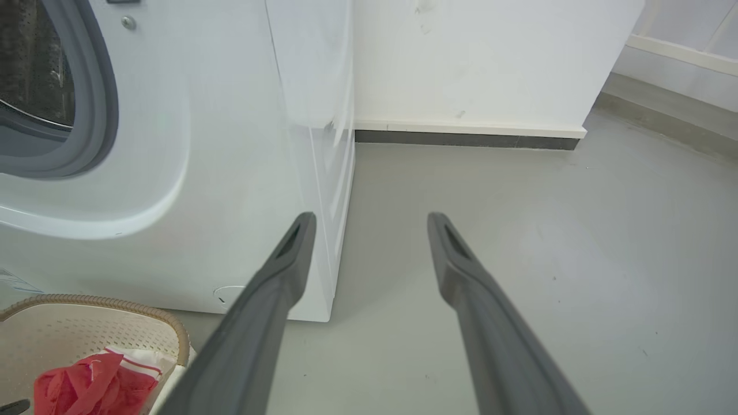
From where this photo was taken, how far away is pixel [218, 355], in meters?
0.060

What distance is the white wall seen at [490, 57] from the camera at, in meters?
0.709

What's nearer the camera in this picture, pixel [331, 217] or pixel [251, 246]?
pixel [251, 246]

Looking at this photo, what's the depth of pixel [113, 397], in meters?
0.343

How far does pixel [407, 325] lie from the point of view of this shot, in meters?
0.498

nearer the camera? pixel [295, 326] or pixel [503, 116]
pixel [295, 326]

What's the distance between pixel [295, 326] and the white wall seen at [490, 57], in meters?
0.763

